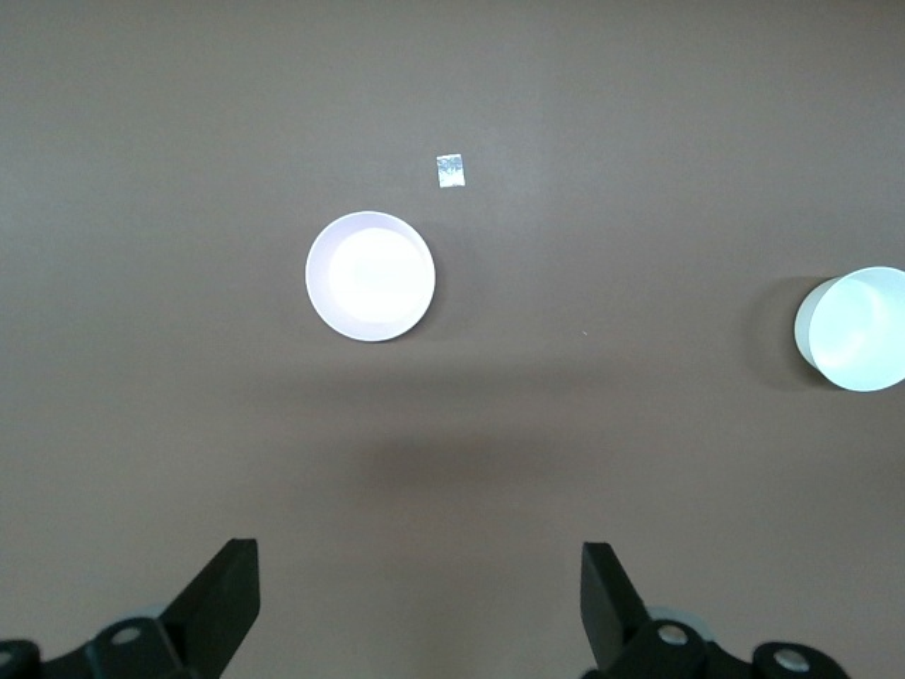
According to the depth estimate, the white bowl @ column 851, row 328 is 54 cm from the camera.
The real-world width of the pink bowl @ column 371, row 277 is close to 12 cm.
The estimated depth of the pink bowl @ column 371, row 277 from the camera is 55 cm.
